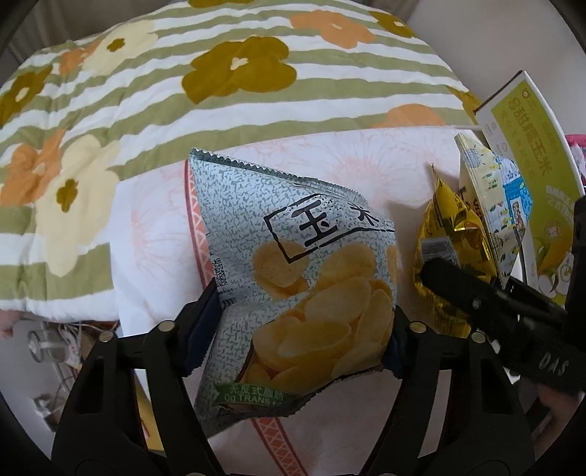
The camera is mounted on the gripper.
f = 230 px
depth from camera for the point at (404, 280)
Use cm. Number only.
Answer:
14.5
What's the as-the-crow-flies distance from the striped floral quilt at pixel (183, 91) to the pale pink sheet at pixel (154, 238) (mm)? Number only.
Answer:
382
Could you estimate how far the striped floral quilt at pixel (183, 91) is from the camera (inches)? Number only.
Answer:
14.1
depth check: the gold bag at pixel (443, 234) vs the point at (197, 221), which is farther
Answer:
point at (197, 221)
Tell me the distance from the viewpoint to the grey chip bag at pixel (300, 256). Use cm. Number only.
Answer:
7.5
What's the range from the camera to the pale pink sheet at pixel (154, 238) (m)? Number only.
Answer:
0.126
